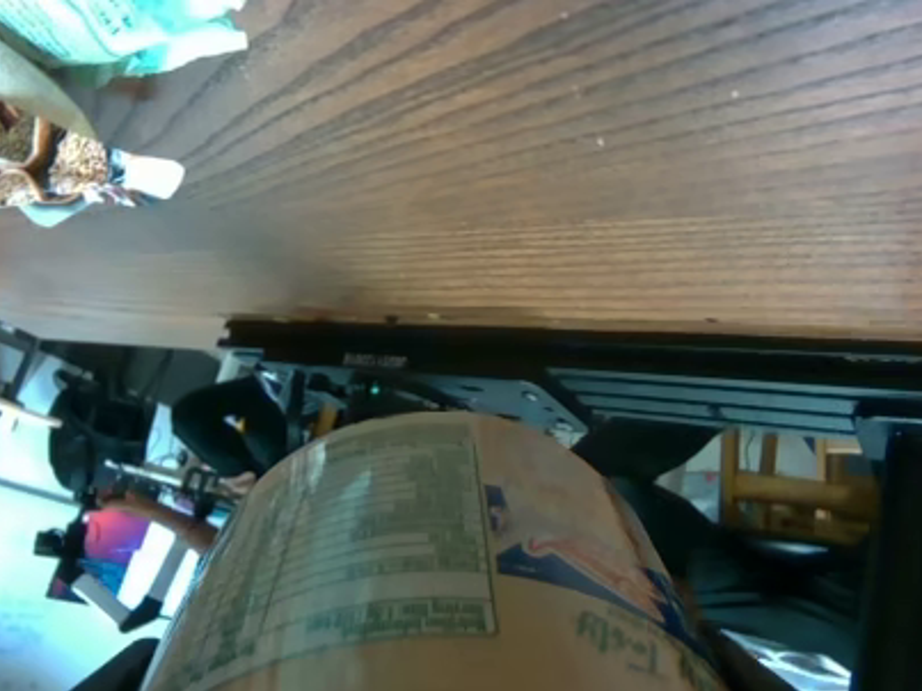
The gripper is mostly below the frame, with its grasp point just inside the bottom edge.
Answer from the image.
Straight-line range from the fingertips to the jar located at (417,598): 0.036 meters.
